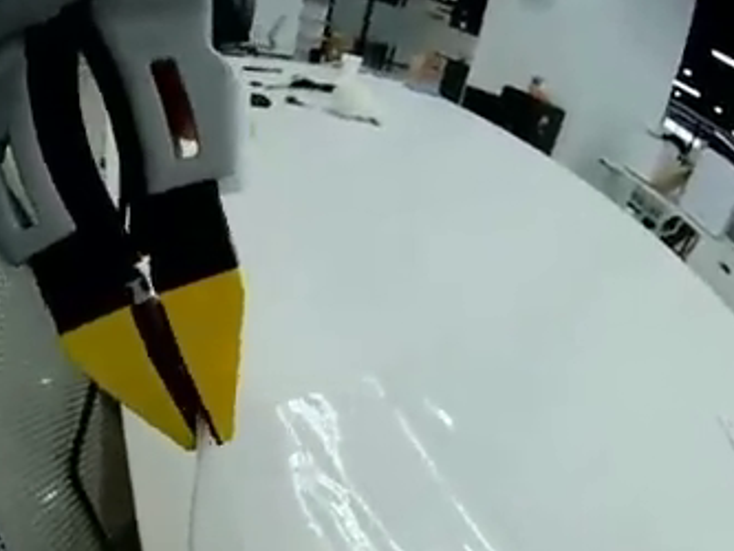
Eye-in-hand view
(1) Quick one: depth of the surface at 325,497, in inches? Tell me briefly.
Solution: Approximately 8.0 inches.
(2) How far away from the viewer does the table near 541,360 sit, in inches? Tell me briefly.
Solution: About 14.5 inches.
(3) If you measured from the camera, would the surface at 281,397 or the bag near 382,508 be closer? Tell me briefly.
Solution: It's the bag near 382,508.
